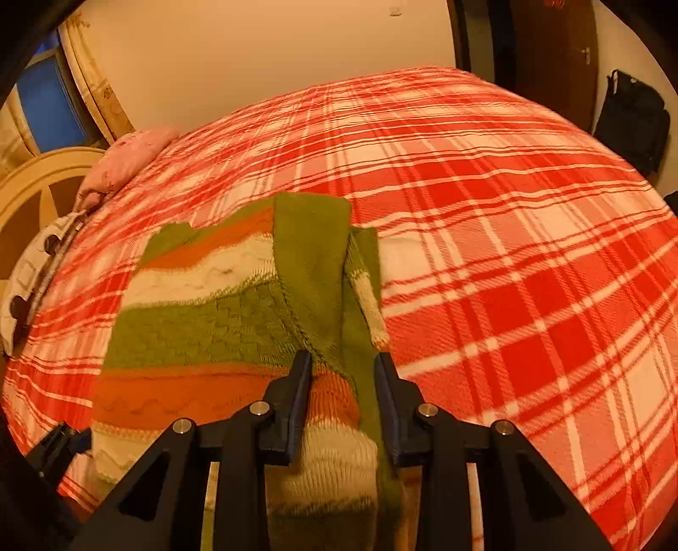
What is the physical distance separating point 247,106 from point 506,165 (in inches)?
43.52

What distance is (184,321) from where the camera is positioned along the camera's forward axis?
141 millimetres

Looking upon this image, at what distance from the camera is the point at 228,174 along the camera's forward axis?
0.363 meters

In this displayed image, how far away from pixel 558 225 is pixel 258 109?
0.942 meters

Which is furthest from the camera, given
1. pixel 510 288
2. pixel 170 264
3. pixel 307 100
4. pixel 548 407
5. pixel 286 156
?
pixel 307 100

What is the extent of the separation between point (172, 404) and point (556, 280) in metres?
0.253

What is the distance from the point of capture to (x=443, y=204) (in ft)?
0.671

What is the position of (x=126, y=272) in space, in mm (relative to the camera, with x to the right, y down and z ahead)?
(-306, -27, 276)

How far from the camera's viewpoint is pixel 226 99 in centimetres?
119.4

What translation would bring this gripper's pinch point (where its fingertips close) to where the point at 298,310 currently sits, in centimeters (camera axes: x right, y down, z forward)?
(-2.3, -2.7, -0.1)

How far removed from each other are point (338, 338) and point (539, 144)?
0.393m

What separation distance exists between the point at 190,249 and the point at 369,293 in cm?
14.7

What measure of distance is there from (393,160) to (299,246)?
0.593 ft

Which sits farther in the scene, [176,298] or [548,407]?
[176,298]

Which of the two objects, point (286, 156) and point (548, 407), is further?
point (286, 156)

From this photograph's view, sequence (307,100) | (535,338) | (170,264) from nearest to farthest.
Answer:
(535,338) → (170,264) → (307,100)

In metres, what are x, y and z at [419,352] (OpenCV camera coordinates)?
(0.043, 0.033, 0.137)

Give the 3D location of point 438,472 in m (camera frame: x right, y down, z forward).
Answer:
(0.025, 0.047, 0.052)

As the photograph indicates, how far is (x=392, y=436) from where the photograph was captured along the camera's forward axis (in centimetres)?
7.1

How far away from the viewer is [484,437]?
0.067 m

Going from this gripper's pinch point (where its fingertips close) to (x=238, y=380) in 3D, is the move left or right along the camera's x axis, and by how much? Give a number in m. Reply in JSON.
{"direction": "left", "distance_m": 0.052}

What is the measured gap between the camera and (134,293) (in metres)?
0.159

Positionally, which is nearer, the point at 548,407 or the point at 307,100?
the point at 548,407

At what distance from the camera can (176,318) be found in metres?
0.143

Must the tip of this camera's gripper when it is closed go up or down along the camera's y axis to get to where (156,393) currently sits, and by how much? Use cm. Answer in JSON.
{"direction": "down", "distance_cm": 2.1}

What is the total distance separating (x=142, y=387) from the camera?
0.370ft

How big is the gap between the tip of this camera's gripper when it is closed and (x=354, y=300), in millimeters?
36
